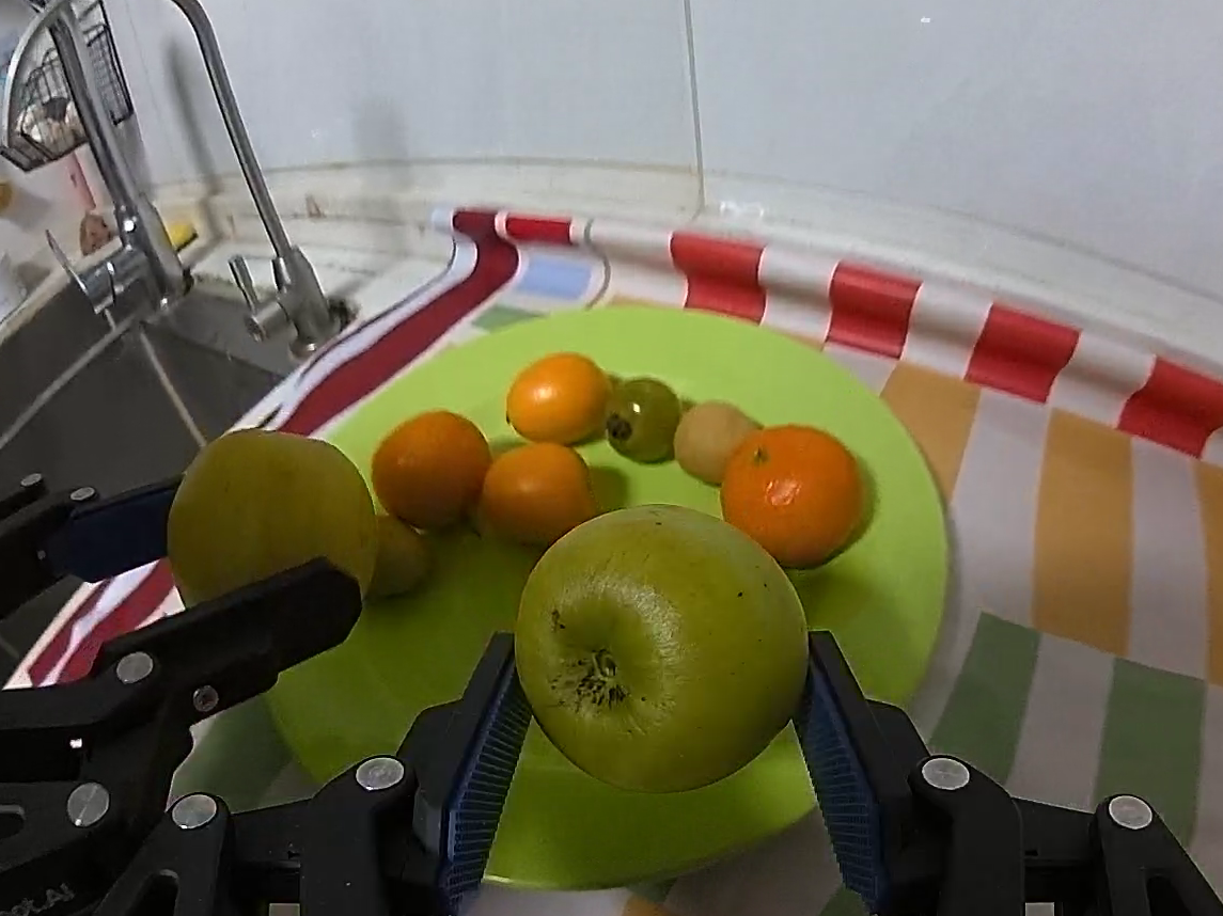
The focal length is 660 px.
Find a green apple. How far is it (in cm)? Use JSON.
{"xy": [660, 630], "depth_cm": 9.4}
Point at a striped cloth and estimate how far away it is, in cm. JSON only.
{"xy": [1212, 605], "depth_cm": 16.6}
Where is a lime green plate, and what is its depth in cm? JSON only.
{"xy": [351, 703], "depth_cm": 16.5}
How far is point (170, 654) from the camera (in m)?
0.084
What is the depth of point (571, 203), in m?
0.312
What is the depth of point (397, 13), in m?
0.278
